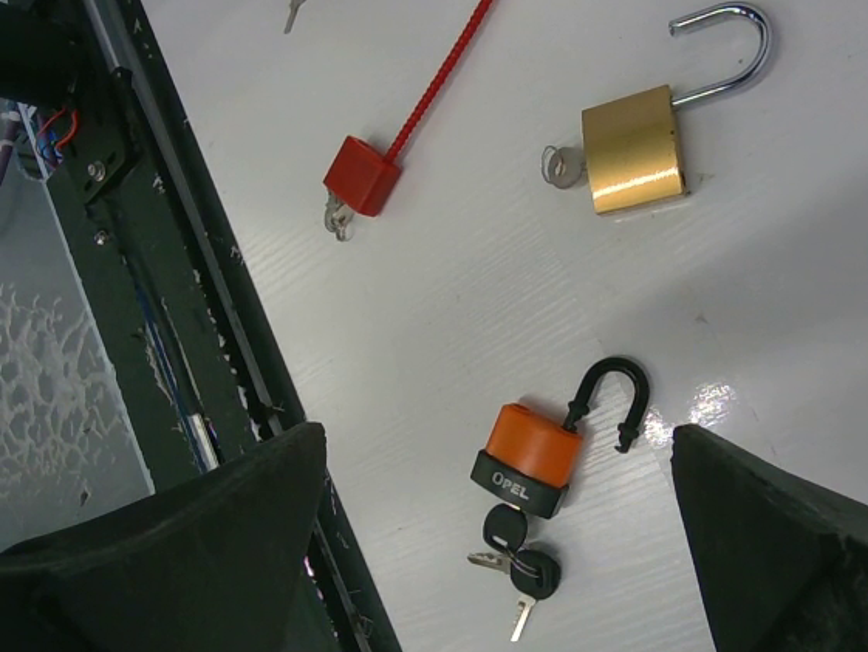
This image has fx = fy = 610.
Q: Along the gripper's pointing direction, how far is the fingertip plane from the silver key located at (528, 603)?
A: 2.5 cm.
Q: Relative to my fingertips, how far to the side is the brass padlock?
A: 5.8 cm to the right.
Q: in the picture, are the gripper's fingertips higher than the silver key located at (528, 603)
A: Yes.
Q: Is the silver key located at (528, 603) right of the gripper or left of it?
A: Right.
